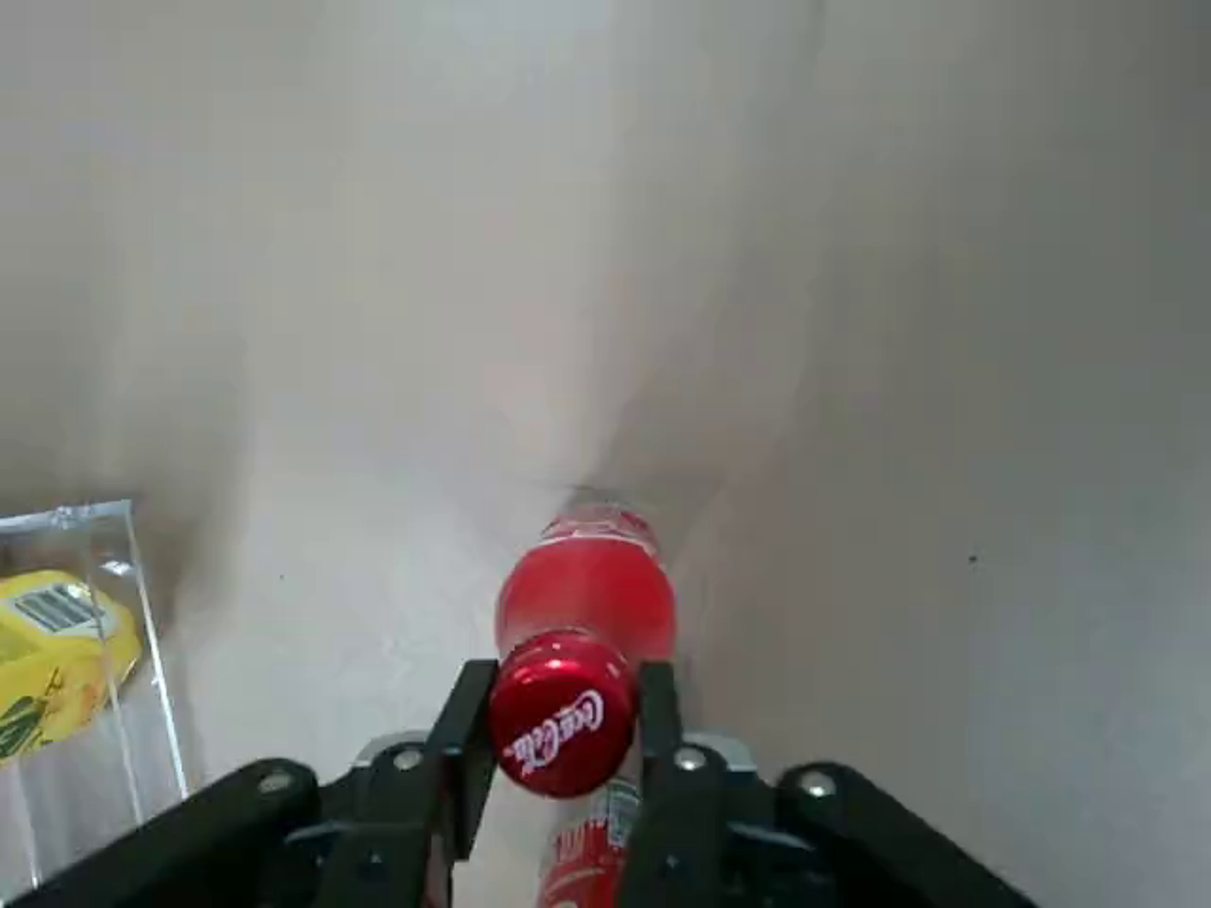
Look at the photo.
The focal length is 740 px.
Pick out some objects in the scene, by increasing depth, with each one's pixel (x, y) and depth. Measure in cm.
1. red Coca-Cola can: [591, 602]; 17.0 cm
2. red Coca-Cola can: [583, 859]; 26.6 cm
3. yellow package: [61, 647]; 28.0 cm
4. clear plastic box: [95, 755]; 33.1 cm

